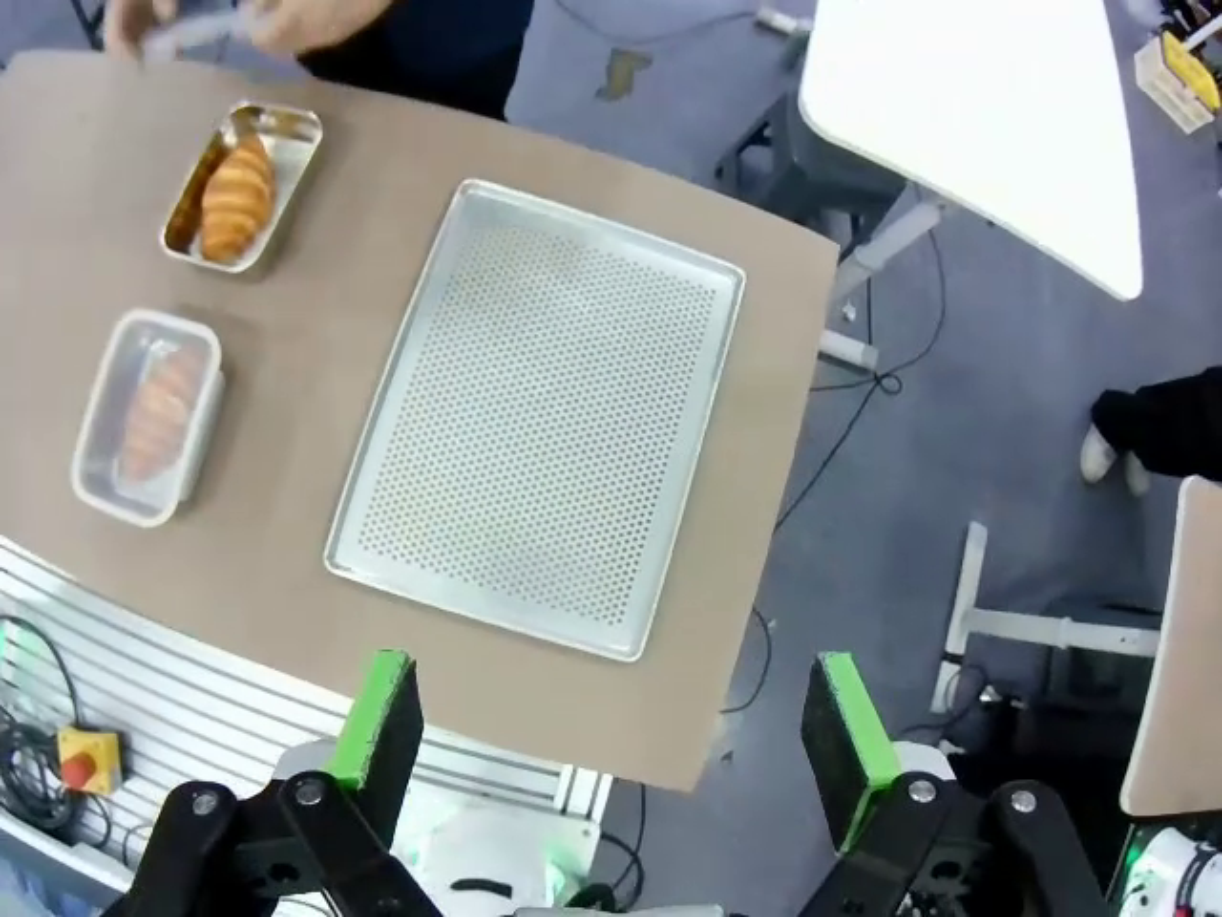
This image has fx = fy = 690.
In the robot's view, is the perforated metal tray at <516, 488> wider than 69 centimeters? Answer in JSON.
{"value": false}
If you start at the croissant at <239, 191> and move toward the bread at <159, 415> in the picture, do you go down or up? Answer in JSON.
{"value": "down"}
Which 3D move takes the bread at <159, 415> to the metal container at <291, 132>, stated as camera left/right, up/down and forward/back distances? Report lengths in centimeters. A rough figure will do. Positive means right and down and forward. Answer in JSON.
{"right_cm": 11, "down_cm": -30, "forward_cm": 3}
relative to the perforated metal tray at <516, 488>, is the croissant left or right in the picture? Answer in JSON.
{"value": "left"}
